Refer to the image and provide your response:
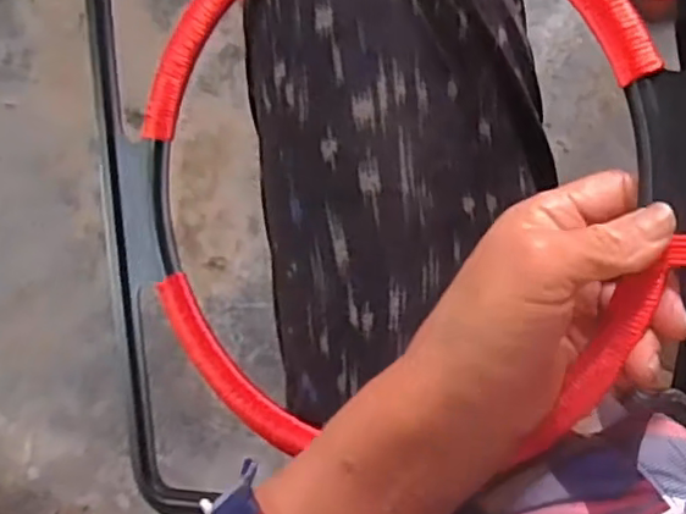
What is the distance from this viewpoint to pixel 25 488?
3.108 feet

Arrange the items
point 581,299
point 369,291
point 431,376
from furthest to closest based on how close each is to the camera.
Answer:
point 369,291 → point 581,299 → point 431,376

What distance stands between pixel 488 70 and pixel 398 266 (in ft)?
0.37

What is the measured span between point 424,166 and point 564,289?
0.373ft

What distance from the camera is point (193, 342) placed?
396 millimetres

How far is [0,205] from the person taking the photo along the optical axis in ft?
3.24

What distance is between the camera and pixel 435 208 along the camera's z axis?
342mm

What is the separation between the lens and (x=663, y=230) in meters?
0.26

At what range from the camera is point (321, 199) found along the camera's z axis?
34.9 cm

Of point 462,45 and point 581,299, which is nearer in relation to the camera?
point 581,299

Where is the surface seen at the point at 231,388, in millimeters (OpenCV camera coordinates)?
(-52, 68, 392)

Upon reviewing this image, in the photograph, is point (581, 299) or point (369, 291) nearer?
point (581, 299)

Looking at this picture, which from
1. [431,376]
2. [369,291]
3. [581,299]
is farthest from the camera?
[369,291]

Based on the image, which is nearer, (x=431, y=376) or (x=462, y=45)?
(x=431, y=376)

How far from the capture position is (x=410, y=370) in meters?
0.28

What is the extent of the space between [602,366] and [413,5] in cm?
18.9

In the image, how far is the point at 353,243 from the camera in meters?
0.34

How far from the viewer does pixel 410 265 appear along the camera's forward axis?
1.118ft

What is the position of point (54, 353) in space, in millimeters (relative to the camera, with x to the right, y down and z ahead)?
(-326, 116, 954)

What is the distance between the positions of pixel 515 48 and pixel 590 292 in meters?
0.15

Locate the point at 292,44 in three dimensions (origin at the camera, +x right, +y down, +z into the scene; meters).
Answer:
(-0.020, -0.100, 0.355)

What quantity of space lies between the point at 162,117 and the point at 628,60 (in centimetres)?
23.7

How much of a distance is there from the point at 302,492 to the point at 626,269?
15.3 centimetres
